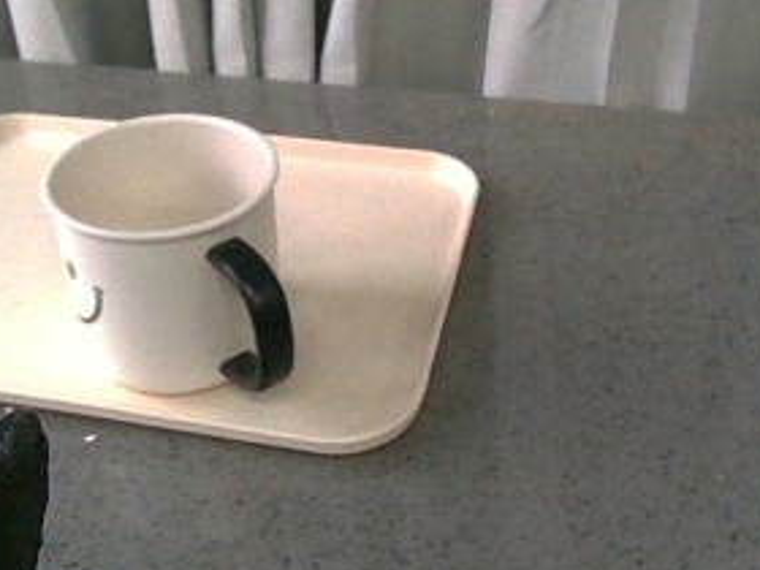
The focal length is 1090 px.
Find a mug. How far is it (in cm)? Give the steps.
Position in the image: (164, 199)
Endpoints: (156, 115), (179, 391)
Size in the image = sqrt((179 - 156)^2 + (391 - 115)^2) = 277 px
Real size ≈ 12.0 cm
Depth = focal length * real size / size in the image = 1090 * 12.0 / 277 = 47.2 cm
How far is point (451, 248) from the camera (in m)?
0.537
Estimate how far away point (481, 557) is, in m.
0.381
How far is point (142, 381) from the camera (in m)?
0.446
